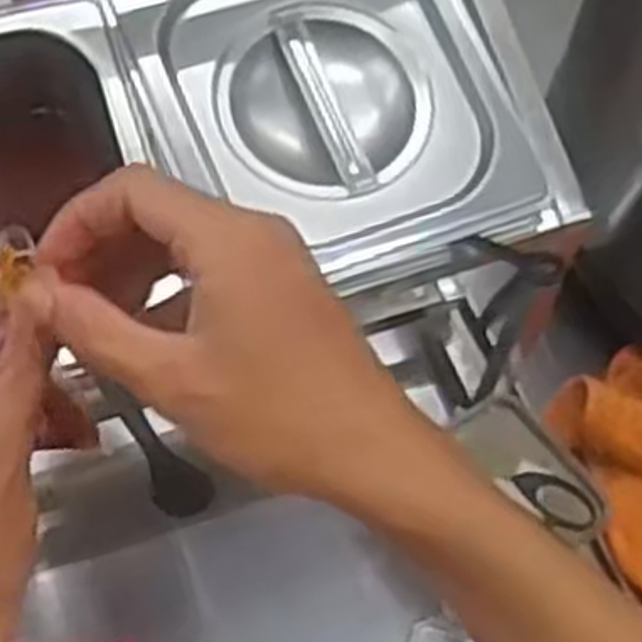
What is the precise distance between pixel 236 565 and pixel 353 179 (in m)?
0.493

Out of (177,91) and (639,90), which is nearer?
(177,91)

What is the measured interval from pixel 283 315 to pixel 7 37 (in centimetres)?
27.2

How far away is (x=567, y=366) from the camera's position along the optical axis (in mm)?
846

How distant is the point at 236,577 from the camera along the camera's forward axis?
0.997m

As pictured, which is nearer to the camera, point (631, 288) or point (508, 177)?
point (508, 177)

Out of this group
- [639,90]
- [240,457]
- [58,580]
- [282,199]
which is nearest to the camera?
[240,457]

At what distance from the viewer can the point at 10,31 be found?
58.0 cm

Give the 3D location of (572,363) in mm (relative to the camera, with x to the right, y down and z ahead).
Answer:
(169, 29, 845)

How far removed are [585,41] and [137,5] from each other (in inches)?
13.88

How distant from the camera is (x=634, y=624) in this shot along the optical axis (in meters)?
0.389

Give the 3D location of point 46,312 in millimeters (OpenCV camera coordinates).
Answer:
(-89, -3, 396)

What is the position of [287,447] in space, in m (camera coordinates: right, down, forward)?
(-0.010, 0.039, 0.380)

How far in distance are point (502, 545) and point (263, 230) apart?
0.410ft

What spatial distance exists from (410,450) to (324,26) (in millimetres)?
296

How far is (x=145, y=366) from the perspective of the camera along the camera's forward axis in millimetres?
377

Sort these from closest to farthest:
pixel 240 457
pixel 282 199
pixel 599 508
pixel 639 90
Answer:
1. pixel 240 457
2. pixel 282 199
3. pixel 599 508
4. pixel 639 90

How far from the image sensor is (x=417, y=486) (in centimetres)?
38.6

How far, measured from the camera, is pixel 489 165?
1.950 feet

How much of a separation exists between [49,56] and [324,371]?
0.280 metres

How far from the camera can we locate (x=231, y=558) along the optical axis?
3.281 feet

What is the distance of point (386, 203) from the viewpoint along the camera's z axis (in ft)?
1.940

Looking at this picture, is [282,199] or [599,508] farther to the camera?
[599,508]
